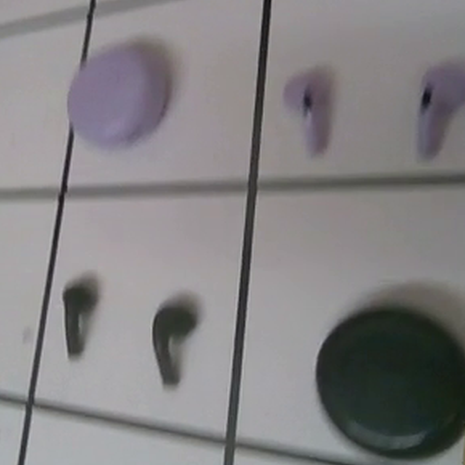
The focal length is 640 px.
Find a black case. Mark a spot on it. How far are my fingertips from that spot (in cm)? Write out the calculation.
Where the fingertips would meet: pixel (162, 432), depth ~ 9.3 cm
Black case: pixel (395, 380), depth ~ 19.6 cm
Ahead = object depth - fingertip depth = 19.6 - 9.3 = 10.3 cm
Right of the fingertips ~ 7.5 cm
Down from the fingertips ~ 2.2 cm
Total distance = sqrt(ahead**2 + right**2 + down**2) = sqrt(10.3**2 + 7.5**2 + 2.2**2) = 12.9 cm
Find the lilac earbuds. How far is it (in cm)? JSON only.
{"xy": [310, 109], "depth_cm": 25.1}
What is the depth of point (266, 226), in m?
0.25
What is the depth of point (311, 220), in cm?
24.3
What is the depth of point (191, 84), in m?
0.29
